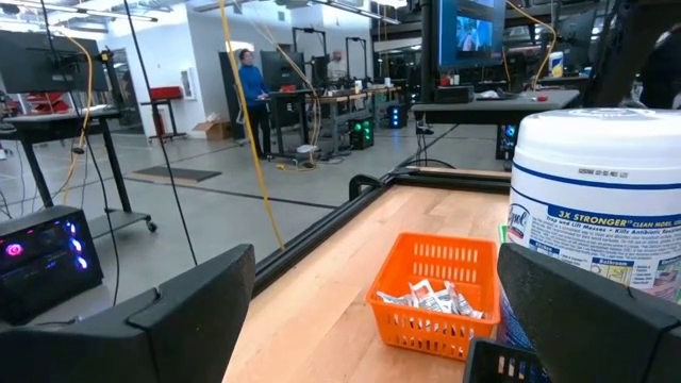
the orange tray @ (438, 259) less than 500 mm from the end effector fingertips
[1] Yes
[2] No
[1] Yes
